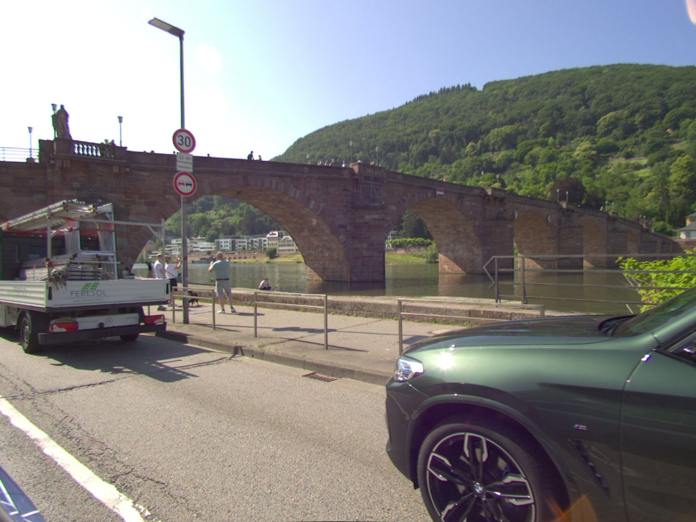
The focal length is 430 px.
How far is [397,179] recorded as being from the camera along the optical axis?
5273 cm

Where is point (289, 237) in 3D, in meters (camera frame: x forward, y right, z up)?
(51.40, -6.91, 2.70)

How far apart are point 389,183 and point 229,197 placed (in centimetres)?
1886

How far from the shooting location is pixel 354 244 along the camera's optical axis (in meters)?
47.3

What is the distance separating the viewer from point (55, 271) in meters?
7.35

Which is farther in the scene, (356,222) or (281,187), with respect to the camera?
(356,222)

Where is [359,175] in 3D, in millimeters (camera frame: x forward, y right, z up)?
(46963, 1188, 8968)

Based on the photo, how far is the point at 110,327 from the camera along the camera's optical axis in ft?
24.6

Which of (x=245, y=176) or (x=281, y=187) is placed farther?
(x=281, y=187)

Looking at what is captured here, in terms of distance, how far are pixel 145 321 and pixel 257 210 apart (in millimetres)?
41605

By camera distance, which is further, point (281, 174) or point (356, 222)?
point (356, 222)

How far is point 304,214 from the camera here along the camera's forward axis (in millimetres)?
45180

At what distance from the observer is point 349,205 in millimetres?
47275

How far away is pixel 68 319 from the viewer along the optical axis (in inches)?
301

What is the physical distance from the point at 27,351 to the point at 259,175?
33359mm

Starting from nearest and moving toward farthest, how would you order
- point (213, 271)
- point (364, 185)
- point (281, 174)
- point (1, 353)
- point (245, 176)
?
1. point (1, 353)
2. point (213, 271)
3. point (245, 176)
4. point (281, 174)
5. point (364, 185)

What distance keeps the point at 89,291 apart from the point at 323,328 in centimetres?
442

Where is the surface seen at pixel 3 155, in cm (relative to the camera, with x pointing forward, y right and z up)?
(2764, -2232, 666)

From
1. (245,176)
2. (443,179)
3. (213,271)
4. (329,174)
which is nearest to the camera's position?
(213,271)

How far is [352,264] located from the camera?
47387mm

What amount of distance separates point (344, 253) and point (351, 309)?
3605 cm

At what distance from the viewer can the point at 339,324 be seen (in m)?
9.69

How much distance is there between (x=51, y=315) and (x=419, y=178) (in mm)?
52056
